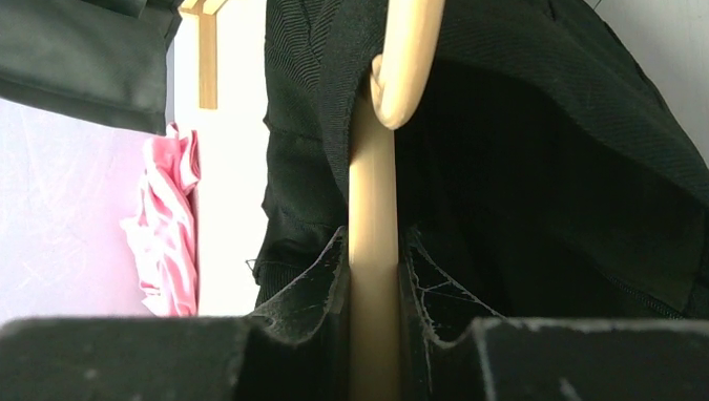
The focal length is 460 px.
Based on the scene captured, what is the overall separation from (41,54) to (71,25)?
29 millimetres

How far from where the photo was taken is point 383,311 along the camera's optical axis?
0.332 feet

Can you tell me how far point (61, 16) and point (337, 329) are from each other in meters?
0.36

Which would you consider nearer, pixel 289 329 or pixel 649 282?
pixel 289 329

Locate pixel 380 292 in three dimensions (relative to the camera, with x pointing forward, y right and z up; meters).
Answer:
(0.103, 0.006, -0.021)

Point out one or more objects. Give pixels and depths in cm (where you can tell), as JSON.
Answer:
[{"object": "black skirt", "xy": [567, 140], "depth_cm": 16.6}, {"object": "wooden hanger", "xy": [373, 203]}]

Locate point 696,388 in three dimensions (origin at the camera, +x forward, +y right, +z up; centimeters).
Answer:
(3.0, 2.4, -1.3)

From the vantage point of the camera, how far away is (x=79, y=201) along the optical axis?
0.76 meters

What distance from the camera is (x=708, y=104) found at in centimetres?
15.2

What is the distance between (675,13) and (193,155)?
2.054 feet

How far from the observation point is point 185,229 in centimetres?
67.8

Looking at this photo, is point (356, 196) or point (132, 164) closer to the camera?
point (356, 196)

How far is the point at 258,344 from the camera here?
0.04 metres

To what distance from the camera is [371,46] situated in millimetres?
107

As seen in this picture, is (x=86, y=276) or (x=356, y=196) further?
(x=86, y=276)

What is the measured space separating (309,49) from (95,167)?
2.474 ft

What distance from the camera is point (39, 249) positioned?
2.388 ft

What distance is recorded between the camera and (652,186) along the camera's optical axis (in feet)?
0.49
